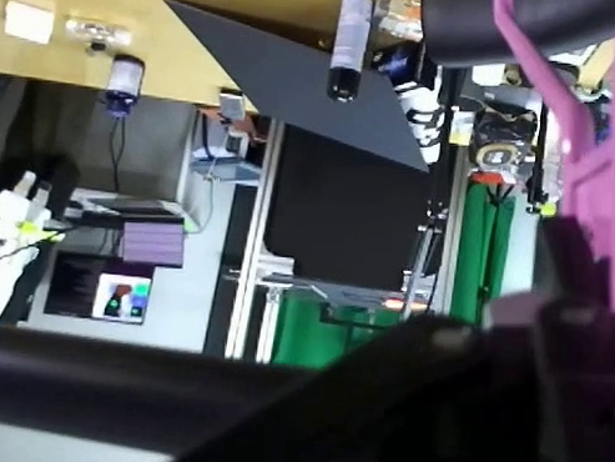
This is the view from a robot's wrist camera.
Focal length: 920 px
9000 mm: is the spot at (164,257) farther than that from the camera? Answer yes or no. No.
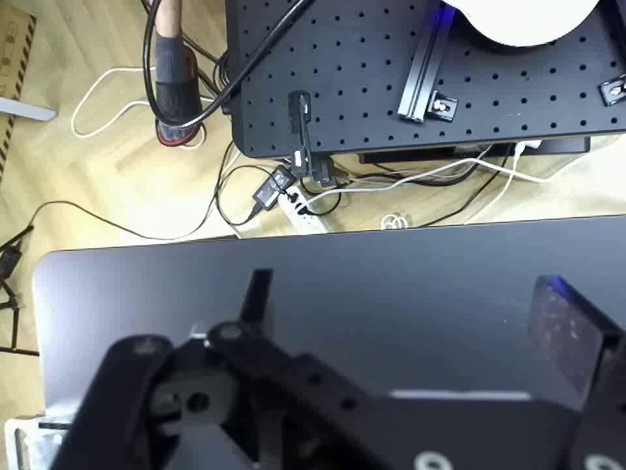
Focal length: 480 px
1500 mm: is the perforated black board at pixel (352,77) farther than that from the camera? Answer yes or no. No.
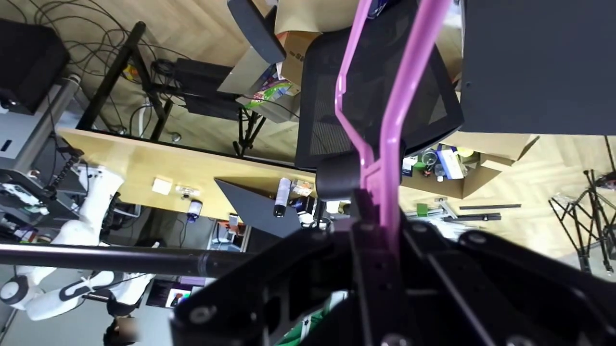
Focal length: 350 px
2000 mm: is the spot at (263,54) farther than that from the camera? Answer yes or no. No.
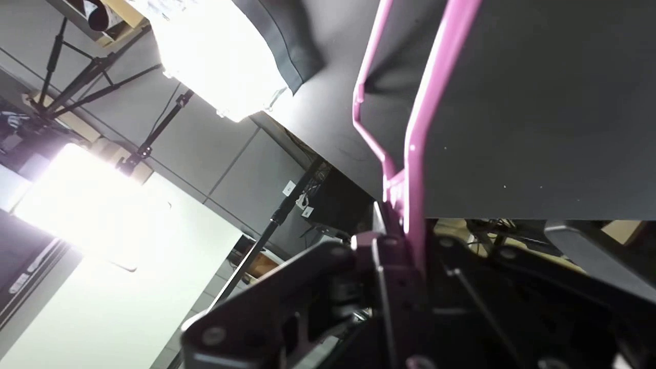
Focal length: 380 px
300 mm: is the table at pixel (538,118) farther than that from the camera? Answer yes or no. No.
